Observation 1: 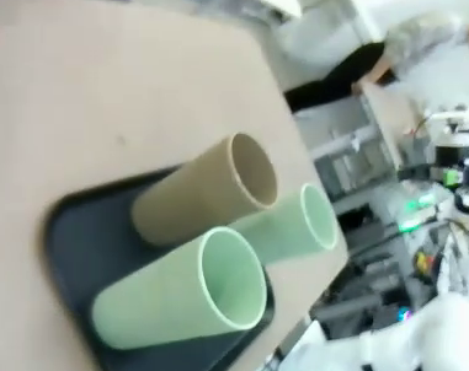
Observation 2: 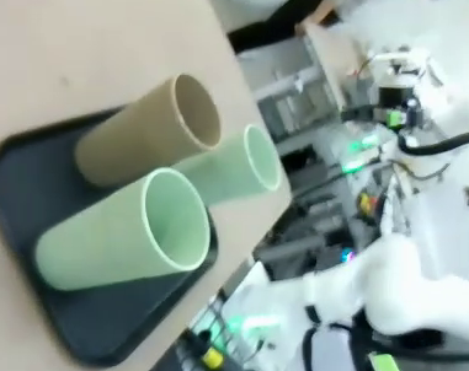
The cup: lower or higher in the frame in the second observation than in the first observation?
Higher.
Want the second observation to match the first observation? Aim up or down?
Up.
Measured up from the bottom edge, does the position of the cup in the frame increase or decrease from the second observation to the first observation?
Decrease.
